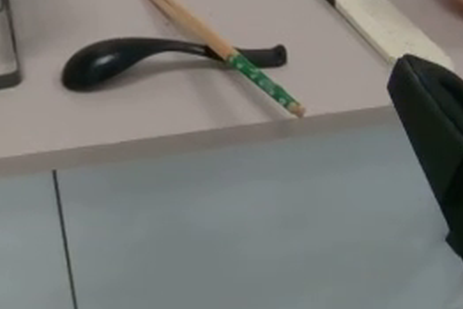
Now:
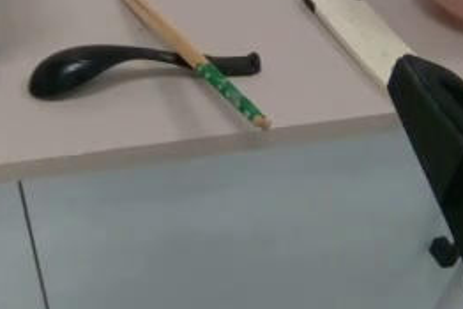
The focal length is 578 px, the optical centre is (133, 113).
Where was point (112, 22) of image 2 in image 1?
[138, 16]
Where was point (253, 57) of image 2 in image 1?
[280, 49]
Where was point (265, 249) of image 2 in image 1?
[289, 239]
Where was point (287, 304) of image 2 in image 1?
[307, 294]
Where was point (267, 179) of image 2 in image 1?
[294, 168]
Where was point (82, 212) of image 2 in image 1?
[113, 201]
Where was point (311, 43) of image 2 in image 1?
[334, 36]
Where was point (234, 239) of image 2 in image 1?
[258, 228]
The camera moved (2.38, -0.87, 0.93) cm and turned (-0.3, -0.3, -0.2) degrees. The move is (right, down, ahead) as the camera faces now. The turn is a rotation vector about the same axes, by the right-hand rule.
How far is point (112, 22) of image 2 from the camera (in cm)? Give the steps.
Match in image 1: (138, 16)
Lens distortion: small
Corrected for the turn = (138, 16) rotated by (0.3, 0.3, 0.2) degrees = (141, 13)
Parallax in x = 141 - 112 = 29 px
Pixels from centre = 141 - 133 = 8 px
Depth = (focal length * move right - pixels from centre * move ahead) / parallax = (578 * 2.38 - 8 * 0.93) / 29 = (1375.64 - 7.44) / 29 = 1368.2 / 29 = 47.2 cm
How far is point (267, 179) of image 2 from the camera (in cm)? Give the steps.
Match in image 1: (294, 168)
Lens distortion: small
Corrected for the turn = (294, 168) rotated by (0.3, 0.3, 0.2) degrees = (297, 166)
Parallax in x = 297 - 267 = 30 px
Pixels from centre = 297 - 133 = 164 px
Depth = (focal length * move right - pixels from centre * move ahead) / parallax = (578 * 2.38 - 164 * 0.93) / 30 = (1375.64 - 152.52) / 30 = 1223.12 / 30 = 40.8 cm
